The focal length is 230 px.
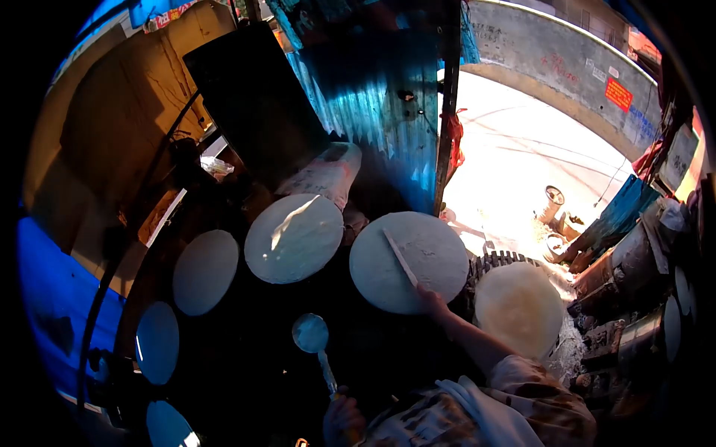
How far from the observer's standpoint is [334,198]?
1063 millimetres

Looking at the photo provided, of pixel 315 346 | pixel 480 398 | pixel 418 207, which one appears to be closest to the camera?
pixel 480 398

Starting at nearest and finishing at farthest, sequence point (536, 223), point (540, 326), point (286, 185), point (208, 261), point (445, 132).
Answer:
point (540, 326) < point (208, 261) < point (445, 132) < point (286, 185) < point (536, 223)

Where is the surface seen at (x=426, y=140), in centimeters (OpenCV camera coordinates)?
(30.1, -46.2, 107.1)

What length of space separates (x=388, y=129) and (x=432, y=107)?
0.274 m

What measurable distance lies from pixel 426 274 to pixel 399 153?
788 millimetres

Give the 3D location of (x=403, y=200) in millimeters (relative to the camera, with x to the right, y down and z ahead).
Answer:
(234, -197, 1469)

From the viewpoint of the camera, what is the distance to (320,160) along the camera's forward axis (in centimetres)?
119.3

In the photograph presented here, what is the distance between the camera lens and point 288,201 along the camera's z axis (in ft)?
2.800

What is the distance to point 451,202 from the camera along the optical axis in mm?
2185

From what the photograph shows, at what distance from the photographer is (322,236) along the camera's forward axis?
735mm

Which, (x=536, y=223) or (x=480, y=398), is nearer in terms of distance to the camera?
(x=480, y=398)

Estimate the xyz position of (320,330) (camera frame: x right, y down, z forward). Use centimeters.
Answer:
(-11.4, 24.1, 50.6)

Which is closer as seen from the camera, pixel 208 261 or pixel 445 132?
pixel 208 261

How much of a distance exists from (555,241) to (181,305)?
2.645 meters

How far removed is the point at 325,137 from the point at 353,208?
54.5 centimetres

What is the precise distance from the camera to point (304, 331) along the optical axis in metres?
0.511

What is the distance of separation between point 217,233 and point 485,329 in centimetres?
104.5

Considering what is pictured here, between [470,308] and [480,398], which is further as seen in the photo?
[470,308]

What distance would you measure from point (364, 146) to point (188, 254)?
1.095 meters

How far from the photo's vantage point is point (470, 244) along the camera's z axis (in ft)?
5.309

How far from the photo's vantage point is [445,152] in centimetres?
110.1

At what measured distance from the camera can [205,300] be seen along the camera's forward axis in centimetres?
66.1
